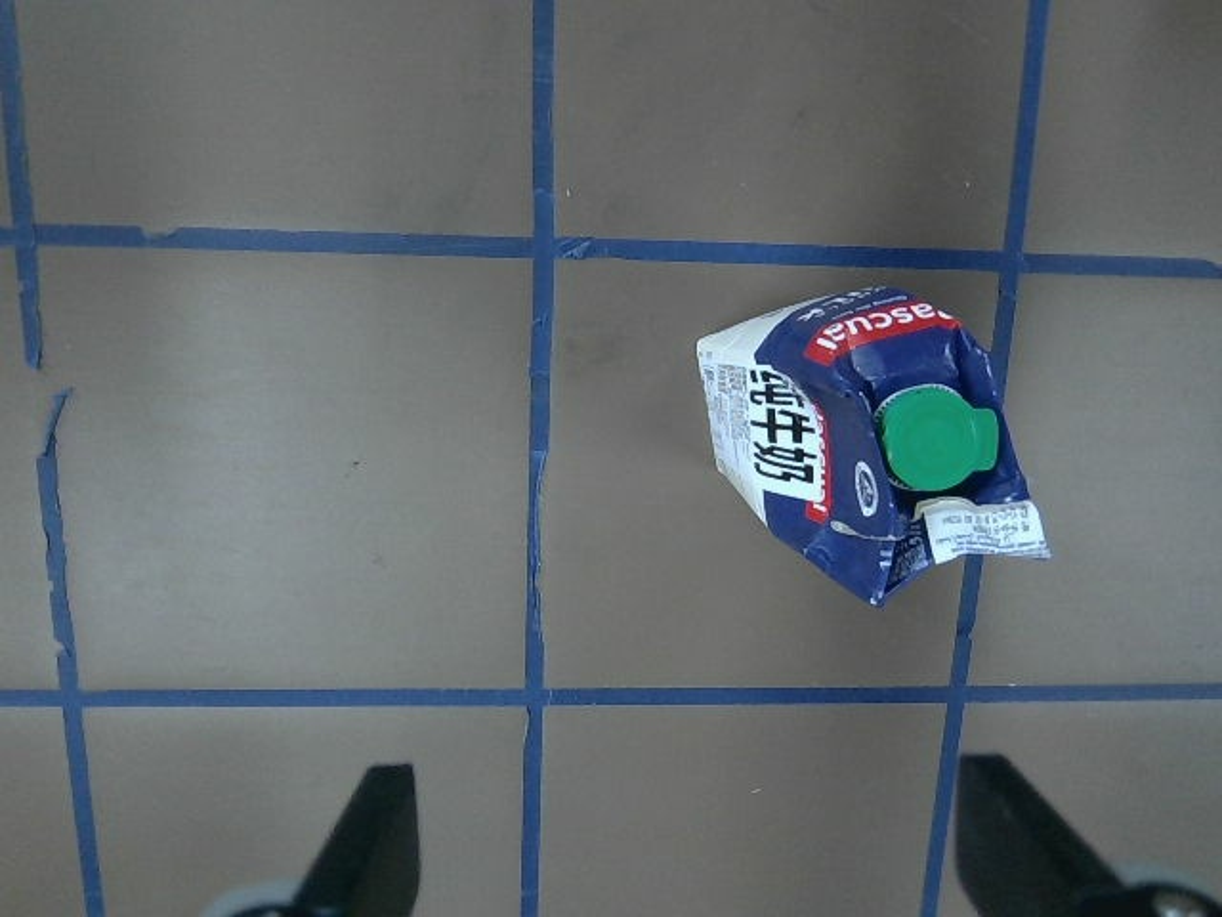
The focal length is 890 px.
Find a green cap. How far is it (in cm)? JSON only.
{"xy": [936, 440], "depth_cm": 26.5}
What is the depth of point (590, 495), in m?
0.46
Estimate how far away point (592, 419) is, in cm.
44.7
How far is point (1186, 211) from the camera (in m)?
0.44
